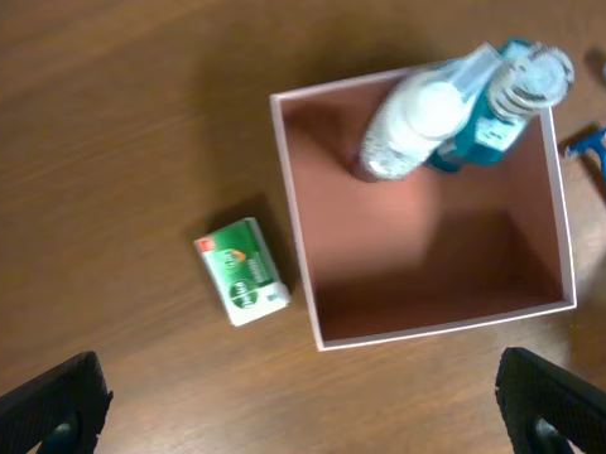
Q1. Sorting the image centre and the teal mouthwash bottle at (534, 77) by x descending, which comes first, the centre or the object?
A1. the object

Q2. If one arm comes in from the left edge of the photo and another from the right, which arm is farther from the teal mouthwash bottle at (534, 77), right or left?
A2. left

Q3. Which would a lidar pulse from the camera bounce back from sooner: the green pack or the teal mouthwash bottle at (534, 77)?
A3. the teal mouthwash bottle

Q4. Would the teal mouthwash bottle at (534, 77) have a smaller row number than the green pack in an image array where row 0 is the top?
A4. yes

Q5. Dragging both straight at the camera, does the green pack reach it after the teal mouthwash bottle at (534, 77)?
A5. yes

